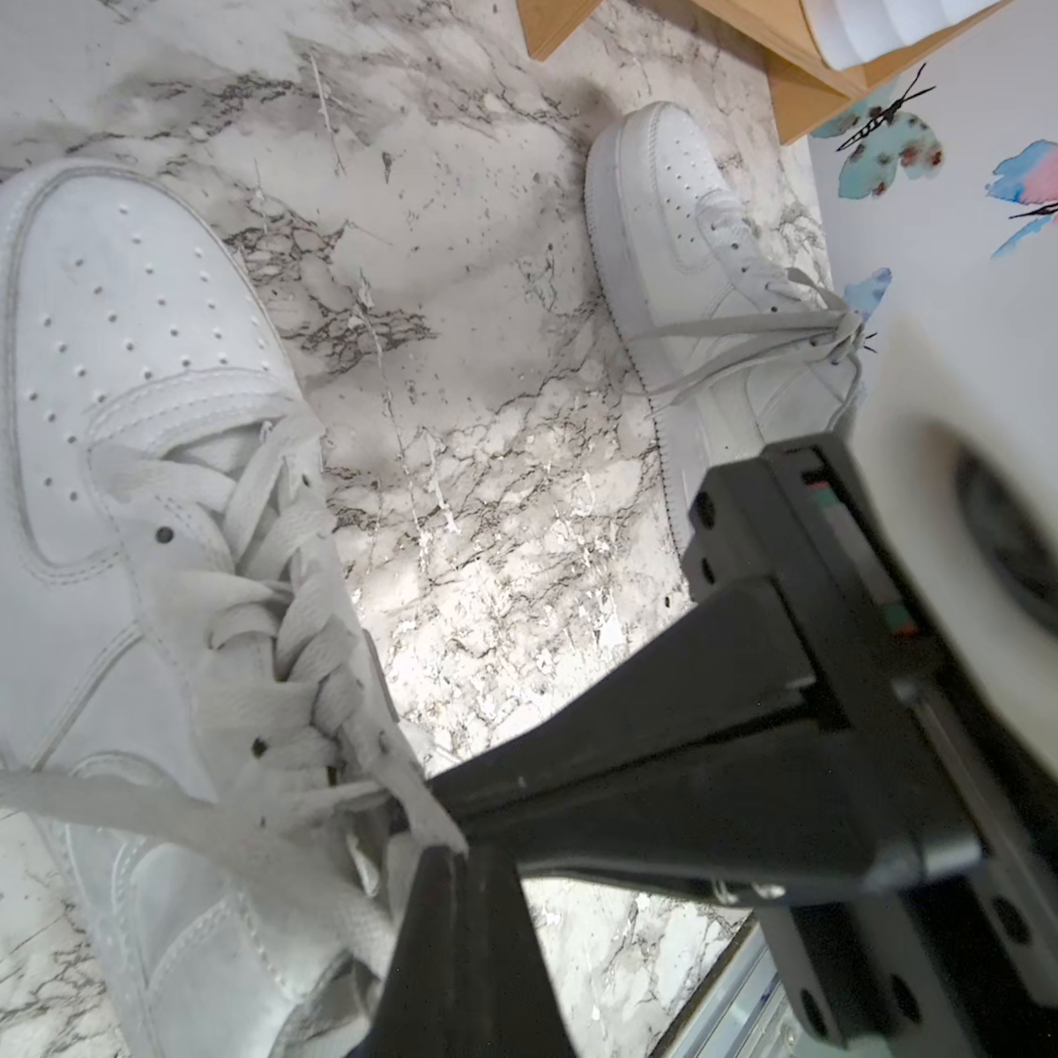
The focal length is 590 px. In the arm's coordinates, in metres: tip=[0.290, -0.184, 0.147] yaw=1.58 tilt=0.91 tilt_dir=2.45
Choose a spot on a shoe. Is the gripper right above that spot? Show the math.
Shoe: at (119, 523)
Going straight down, the gripper lands at: (396, 847)
Gap right in the picture ≈ -0.041 m
Gap up in the picture ≈ 0.060 m
Picture right, in the arm's axes = (cos(yaw), sin(yaw)) = (cos(1.58), sin(1.58)) = (-0.009, 1.000)
Picture up, in the arm's axes = (-sin(yaw), cos(yaw)) = (-1.000, -0.009)
Move = gap right · picture right + gap up · picture up = -0.041 · (-0.009, 1.000) + 0.060 · (-1.000, -0.009) = (-0.060, -0.042) m
New position = tip + move = (0.290, -0.184) + (-0.060, -0.042) = (0.230, -0.226) m
Length of the move = √((-0.060)² + (-0.042)²) = 0.073 m
Lined up (within 0.02 m)? 0.073 ≥ 0.02, so no
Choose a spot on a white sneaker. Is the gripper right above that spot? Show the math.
White sneaker: at (748, 365)
Going straight down, the gripper lands at: (396, 847)
Gap right in the picture ≈ 0.247 m
Gap up in the picture ≈ 0.176 m
Picture right, in the arm's axes = (cos(yaw), sin(yaw)) = (cos(1.58), sin(1.58)) = (-0.009, 1.000)
Picture up, in the arm's axes = (-sin(yaw), cos(yaw)) = (-1.000, -0.009)
Move = gap right · picture right + gap up · picture up = 0.247 · (-0.009, 1.000) + 0.176 · (-1.000, -0.009) = (-0.178, 0.245) m
New position = tip + move = (0.290, -0.184) + (-0.178, 0.245) = (0.112, 0.061) m
Length of the move = √((-0.178)² + 0.245²) = 0.303 m
Lined up (within 0.02 m)? 0.303 ≥ 0.02, so no
